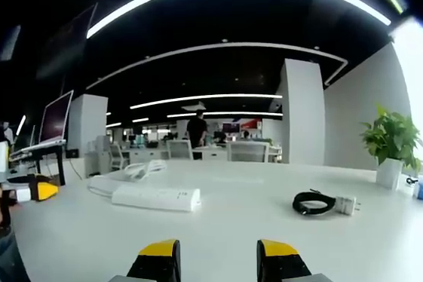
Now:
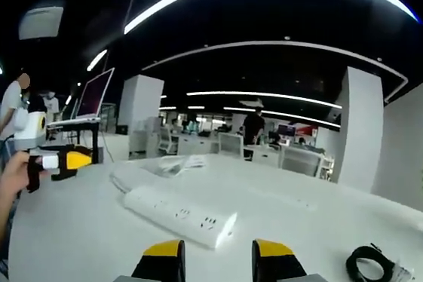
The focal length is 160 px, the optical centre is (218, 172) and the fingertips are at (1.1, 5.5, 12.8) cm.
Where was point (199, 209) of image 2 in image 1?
[173, 189]
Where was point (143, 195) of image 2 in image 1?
[126, 191]
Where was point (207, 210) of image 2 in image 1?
[179, 189]
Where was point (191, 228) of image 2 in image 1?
[170, 202]
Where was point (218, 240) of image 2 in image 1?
[191, 205]
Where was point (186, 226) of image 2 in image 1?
[166, 201]
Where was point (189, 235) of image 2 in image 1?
[169, 207]
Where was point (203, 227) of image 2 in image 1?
[179, 198]
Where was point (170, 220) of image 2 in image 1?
[153, 201]
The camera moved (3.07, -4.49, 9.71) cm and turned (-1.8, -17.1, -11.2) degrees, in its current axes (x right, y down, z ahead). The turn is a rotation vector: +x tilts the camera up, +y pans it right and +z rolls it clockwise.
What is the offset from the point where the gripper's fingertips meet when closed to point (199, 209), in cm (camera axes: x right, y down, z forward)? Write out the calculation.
Same point in image 1: (173, 189)
Lens distortion: small
Corrected for the turn = (173, 189) rotated by (1.8, 17.1, 11.2) degrees = (220, 179)
Shift in y = 179 - 209 = -30 px
Pixels from centre = 179 - 172 = 7 px
Depth = (focal length * move down - pixels from centre * move ahead) / shift = (160 * (-4.49) - 7 * 9.71) / (-30) = (-718.4 - 67.97) / (-30) = -786.37 / (-30) = 26.2 cm
Right of the camera = (x - centre x) * depth / focal length = (199 - 218) * 26.2 / 160 = -3.1 cm
Down from the camera = (y - centre y) * depth / focal length = (209 - 172) * 26.2 / 160 = 6.1 cm
From the fingertips = (right, down, depth) - fingertips = (-3.1, 6.1, 26.2) - (1.1, 5.5, 12.8) = (-4.2, 0.6, 13.4) cm
Would closing now pinch that exact spot? no
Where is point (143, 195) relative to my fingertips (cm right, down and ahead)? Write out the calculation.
Same point in image 1: (126, 191)
Lens distortion: too large to triangulate
Depth ~ 28.1 cm
Right of the camera ~ -14.4 cm
Down from the camera ~ 4.4 cm
From the fingertips = (right, down, depth) - fingertips = (-14.4, 4.4, 28.1) - (1.1, 5.5, 12.8) = (-15.5, -1.1, 15.3) cm
Would closing now pinch that exact spot? no
